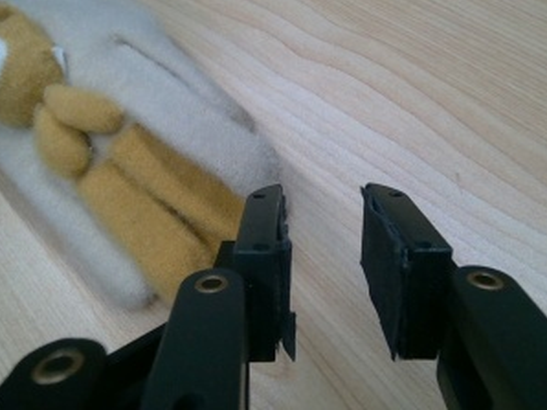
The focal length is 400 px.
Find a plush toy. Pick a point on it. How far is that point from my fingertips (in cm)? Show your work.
Where the fingertips would meet: at (320, 220), depth ≈ 11.2 cm
Plush toy: at (129, 149), depth ≈ 13.9 cm
Ahead = object depth - fingertip depth = 13.9 - 11.2 = 2.7 cm
Right of the fingertips ≈ -6.4 cm
Down from the fingertips ≈ -2.2 cm
Distance = √(ahead² + right² + down²) = √(2.7² + (-6.4)² + (-2.2)²) = 7.3 cm
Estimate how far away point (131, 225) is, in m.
0.136
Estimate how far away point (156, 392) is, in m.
0.049
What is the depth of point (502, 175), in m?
0.166
